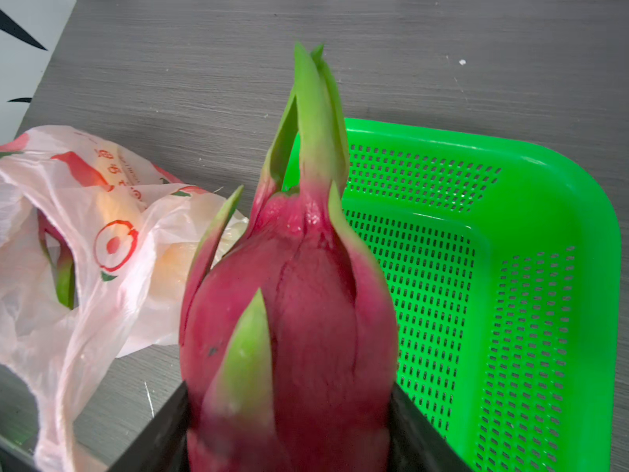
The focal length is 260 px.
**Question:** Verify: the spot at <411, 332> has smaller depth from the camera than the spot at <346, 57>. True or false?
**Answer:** true

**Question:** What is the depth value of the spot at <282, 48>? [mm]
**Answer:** 402 mm

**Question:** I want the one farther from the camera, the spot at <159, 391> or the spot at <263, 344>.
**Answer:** the spot at <159, 391>

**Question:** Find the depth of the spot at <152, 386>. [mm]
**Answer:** 306 mm

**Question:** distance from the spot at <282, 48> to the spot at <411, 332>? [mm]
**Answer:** 411 mm

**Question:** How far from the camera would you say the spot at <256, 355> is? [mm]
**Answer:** 63 mm

